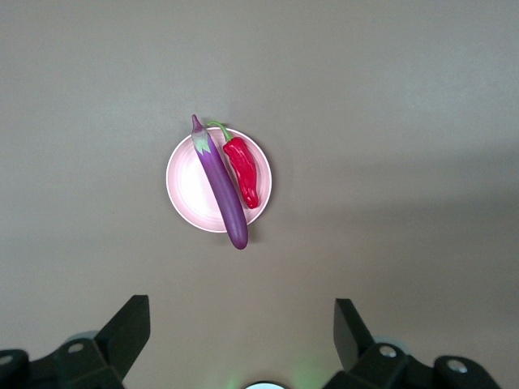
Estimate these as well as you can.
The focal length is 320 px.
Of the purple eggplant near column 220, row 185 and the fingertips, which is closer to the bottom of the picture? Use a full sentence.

The fingertips are closer to the bottom edge than the purple eggplant near column 220, row 185.

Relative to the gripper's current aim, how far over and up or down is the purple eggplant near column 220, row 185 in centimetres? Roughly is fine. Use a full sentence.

Lining the jaws up with the purple eggplant near column 220, row 185 requires a translation of 6 cm to the left and 5 cm up.

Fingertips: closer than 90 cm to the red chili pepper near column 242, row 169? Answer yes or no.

yes

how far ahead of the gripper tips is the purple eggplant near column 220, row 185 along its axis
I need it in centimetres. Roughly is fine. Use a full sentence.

The axial distance from the jaws to the purple eggplant near column 220, row 185 is 39 cm.

